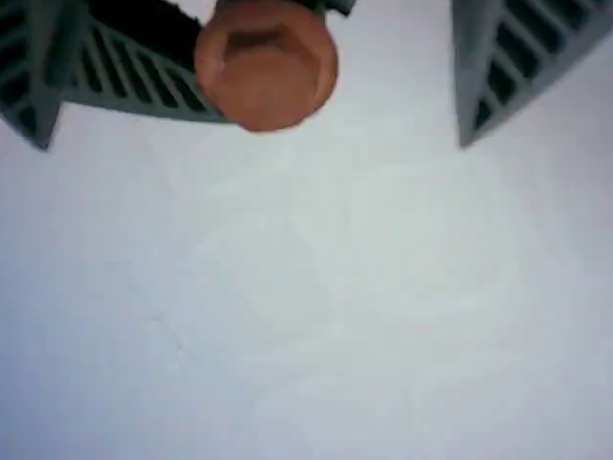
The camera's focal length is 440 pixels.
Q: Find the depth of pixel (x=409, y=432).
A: Approximately 12.7in.
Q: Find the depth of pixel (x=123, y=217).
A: Approximately 11.2in.
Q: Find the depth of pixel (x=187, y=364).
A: Approximately 11.2in.
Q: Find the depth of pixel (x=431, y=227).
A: Approximately 14.0in.
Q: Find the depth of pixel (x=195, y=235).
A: Approximately 11.7in.
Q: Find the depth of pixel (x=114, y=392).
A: Approximately 10.6in.
